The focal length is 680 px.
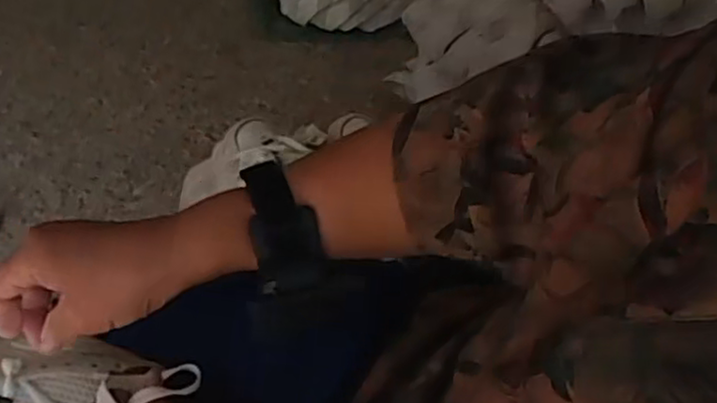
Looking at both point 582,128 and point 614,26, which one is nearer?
point 582,128

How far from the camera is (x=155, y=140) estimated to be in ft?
3.585

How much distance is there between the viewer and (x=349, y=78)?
4.041 feet

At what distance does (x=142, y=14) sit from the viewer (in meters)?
1.289

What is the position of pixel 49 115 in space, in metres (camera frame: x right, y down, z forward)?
(-0.528, -0.148, 1.124)

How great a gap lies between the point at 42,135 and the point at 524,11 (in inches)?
30.80

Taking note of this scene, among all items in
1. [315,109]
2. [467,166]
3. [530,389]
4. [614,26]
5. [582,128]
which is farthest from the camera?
[315,109]

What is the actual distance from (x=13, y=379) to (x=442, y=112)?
311 millimetres

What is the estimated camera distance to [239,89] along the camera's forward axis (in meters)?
1.212

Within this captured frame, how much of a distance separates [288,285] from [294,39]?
94.8 cm

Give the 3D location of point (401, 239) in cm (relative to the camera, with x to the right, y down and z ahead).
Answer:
(2.2, 1.9, 37.8)

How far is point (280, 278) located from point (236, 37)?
3.179 ft

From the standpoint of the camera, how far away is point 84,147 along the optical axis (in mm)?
1076

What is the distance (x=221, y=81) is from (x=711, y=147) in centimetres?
105.8

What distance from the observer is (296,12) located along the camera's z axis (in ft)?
4.103

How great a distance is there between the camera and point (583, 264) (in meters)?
0.299

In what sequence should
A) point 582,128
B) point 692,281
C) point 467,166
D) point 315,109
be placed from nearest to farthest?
point 692,281
point 582,128
point 467,166
point 315,109

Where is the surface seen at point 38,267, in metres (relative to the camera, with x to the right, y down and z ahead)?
(-0.170, 0.034, 0.358)

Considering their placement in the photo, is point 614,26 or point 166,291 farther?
point 614,26

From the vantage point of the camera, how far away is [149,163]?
3.490ft

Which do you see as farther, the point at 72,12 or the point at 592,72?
the point at 72,12

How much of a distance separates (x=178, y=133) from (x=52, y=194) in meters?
0.218

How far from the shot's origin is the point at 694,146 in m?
0.243
